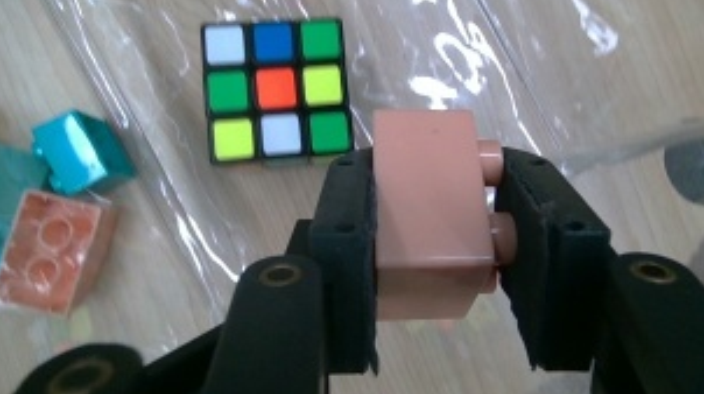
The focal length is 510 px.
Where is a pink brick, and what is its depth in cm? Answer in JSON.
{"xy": [432, 213], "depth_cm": 9.1}
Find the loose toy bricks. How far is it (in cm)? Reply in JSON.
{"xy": [8, 213], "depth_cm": 21.5}
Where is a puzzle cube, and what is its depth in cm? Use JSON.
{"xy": [276, 89], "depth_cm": 19.8}
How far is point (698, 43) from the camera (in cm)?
29.8
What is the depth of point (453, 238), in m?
0.089
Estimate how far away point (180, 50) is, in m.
0.248
